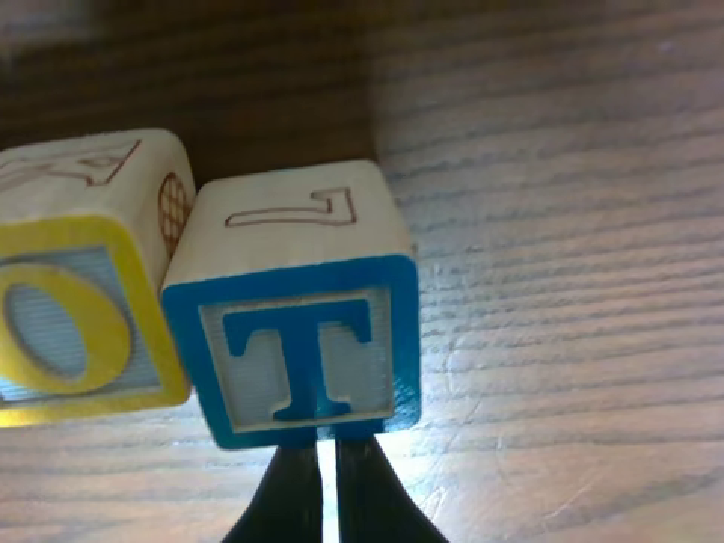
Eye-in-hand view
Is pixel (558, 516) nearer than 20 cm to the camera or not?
Yes

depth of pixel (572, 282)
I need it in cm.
Approx. 9.9 cm

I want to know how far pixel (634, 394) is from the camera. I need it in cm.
Approx. 11.9 cm

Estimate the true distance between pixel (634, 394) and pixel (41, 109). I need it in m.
Approx. 0.133 m

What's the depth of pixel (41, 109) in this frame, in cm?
Approx. 6.9 cm

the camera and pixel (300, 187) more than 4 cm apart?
Yes

